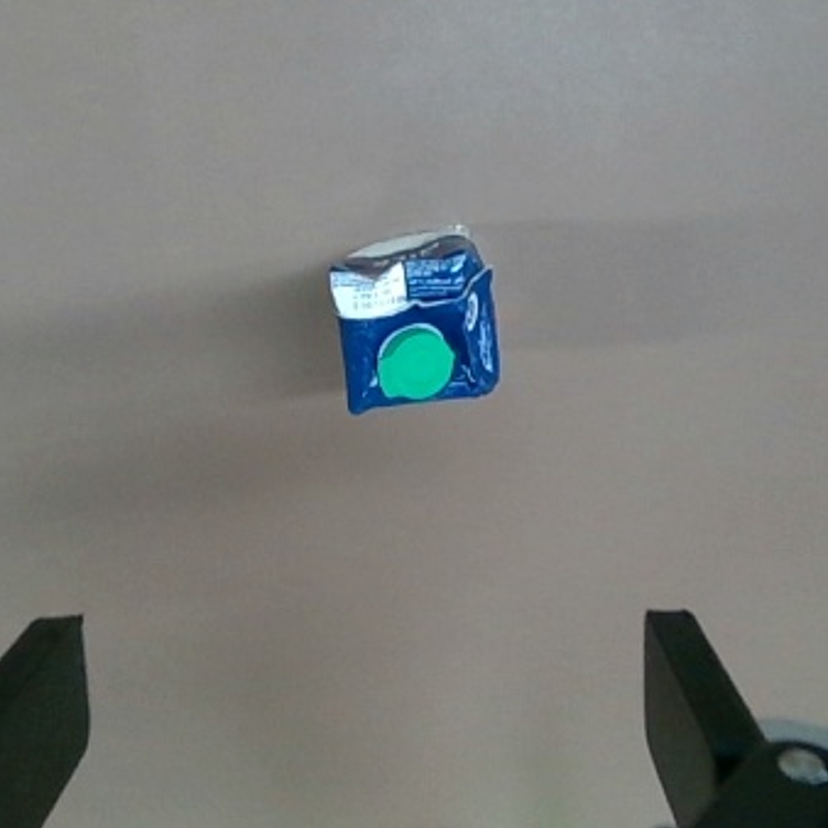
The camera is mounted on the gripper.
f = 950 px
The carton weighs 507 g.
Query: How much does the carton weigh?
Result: It weighs 507 g.
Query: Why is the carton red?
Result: The carton isn't red; it is mainly blue with some white.
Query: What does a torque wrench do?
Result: It tightens a bolt or nut to a set amount of torque.
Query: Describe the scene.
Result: A small blue carton with a round cap stands on a plain greyish-beige surface, seen from above. Soft shadows spread out on either side of it. Two dark gripper fingers reach in from the lower corners.
Query: Is the fingertip distance to the milk at (417,339) shorter than 22 inches? (yes/no)
Result: Yes.
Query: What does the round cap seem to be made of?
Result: It seems to be made of plastic.
